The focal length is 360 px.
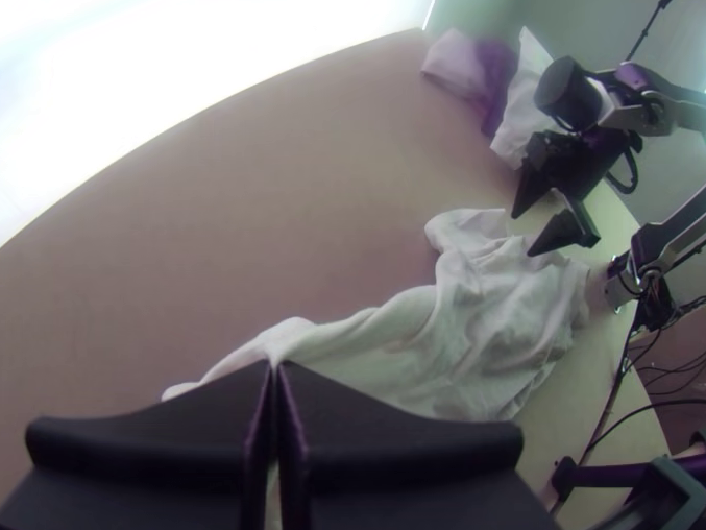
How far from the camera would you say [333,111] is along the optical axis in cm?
53.3

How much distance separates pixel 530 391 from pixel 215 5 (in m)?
0.751

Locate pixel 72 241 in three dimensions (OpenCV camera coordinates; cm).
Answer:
(-34.2, -3.3, 34.5)

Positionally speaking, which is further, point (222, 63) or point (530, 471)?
point (222, 63)

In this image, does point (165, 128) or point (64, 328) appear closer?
point (64, 328)

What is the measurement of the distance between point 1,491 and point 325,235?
513 mm

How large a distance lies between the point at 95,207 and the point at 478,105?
2.231 ft

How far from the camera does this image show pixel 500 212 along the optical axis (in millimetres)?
474

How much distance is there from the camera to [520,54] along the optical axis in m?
0.522

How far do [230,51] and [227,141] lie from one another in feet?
0.853

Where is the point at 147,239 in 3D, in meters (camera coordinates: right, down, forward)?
(-0.239, -0.032, 0.372)

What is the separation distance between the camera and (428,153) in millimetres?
537

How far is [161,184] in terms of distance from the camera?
1.340 ft

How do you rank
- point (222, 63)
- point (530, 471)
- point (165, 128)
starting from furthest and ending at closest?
point (222, 63), point (165, 128), point (530, 471)

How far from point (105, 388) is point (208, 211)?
0.789 ft

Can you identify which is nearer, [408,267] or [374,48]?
[408,267]

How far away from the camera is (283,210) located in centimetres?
43.1

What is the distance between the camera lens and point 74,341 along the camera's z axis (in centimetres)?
29.9

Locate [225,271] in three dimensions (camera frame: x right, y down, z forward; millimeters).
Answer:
(-140, 7, 380)

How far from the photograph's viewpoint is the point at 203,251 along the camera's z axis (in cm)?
38.3

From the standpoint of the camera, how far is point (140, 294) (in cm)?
34.3

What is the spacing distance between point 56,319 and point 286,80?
1.658 ft

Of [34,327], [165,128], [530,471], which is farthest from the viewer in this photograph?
[165,128]
